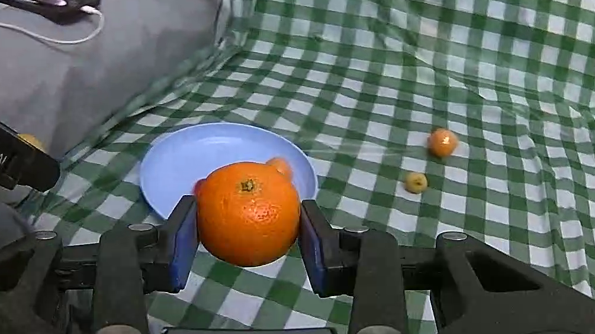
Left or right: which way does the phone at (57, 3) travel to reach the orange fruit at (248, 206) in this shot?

right

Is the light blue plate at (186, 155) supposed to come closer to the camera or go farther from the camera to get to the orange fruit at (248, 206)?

closer

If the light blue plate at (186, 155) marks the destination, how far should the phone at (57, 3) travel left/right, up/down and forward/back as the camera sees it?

16.7 cm to the right; 19.1 cm down; 1.3 cm forward

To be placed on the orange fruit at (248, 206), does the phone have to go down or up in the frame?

down

